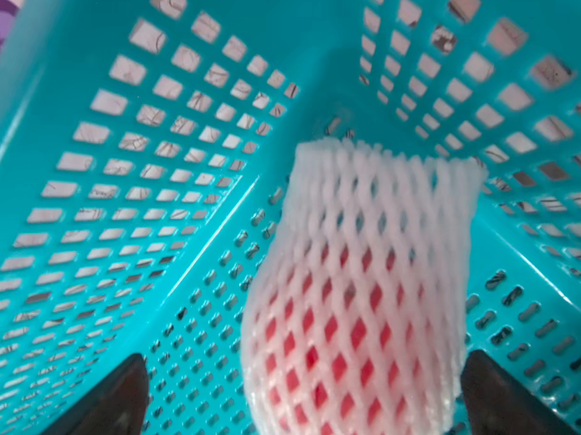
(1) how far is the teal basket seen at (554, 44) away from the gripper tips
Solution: 94 mm
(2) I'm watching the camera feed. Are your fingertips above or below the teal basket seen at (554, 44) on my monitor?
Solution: below
